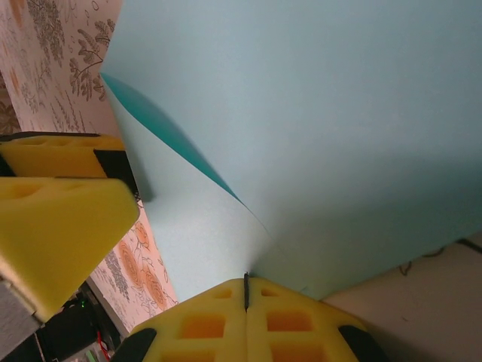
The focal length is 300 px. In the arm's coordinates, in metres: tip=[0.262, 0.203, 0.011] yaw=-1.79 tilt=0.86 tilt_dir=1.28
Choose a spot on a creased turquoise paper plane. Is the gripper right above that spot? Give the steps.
Creased turquoise paper plane: at (302, 135)
Spot straight below the gripper: (248, 291)
Gap right in the image ≈ 0.017 m
Gap up in the image ≈ 0.054 m
Image right, in the arm's axes = (cos(yaw), sin(yaw)) = (cos(-1.79), sin(-1.79)) = (-0.217, -0.976)
Image up, in the arm's axes = (-sin(yaw), cos(yaw)) = (0.976, -0.217)
Move = gap right · image right + gap up · image up = 0.017 · (-0.217, -0.976) + 0.054 · (0.976, -0.217) = (0.049, -0.028) m
New position = tip + move = (0.262, 0.203) + (0.049, -0.028) = (0.311, 0.175) m
Length of the move = √(0.049² + (-0.028)²) = 0.056 m
Lined up (within 0.02 m)? 0.056 ≥ 0.02, so no
